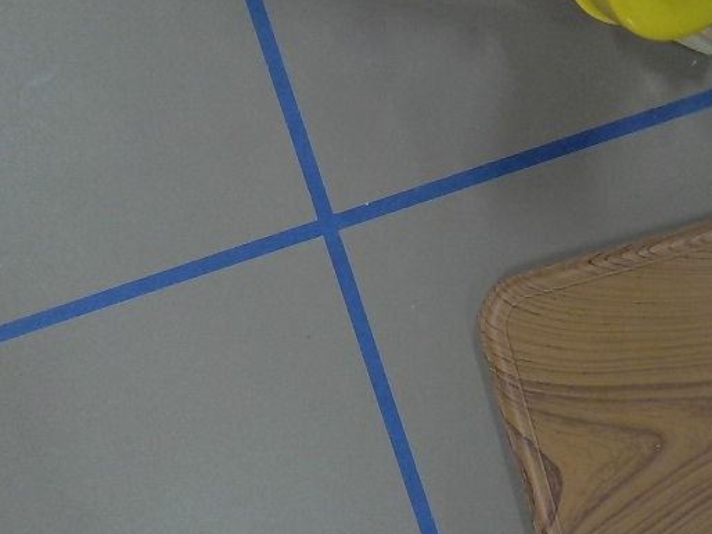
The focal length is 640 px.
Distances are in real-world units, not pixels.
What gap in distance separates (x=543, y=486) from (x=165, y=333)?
0.821 feet

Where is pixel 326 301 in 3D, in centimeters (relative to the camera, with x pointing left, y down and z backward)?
(1.8, 2.2, -40.0)

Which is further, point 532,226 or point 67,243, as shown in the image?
point 67,243

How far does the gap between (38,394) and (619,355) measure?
14.24 inches

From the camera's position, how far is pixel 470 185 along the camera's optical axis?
391mm

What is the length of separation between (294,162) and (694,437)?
29.1 centimetres

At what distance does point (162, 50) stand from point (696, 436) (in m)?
0.398

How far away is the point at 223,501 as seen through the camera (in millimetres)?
408

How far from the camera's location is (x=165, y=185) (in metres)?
0.408

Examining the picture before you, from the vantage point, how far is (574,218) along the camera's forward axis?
38.6cm

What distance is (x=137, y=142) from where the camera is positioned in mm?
410

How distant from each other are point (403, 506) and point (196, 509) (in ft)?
0.431

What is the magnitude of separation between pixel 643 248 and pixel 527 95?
0.378ft

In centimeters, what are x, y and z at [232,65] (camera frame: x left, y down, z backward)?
(7.6, -12.4, -40.4)

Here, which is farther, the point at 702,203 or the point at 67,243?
the point at 67,243

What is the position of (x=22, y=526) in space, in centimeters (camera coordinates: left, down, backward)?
(21.4, 16.7, -42.0)

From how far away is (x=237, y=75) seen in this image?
0.403 meters

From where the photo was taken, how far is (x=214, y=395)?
1.337 ft

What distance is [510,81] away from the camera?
38.8 centimetres

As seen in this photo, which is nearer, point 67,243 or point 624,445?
point 624,445

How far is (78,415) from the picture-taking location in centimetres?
41.6
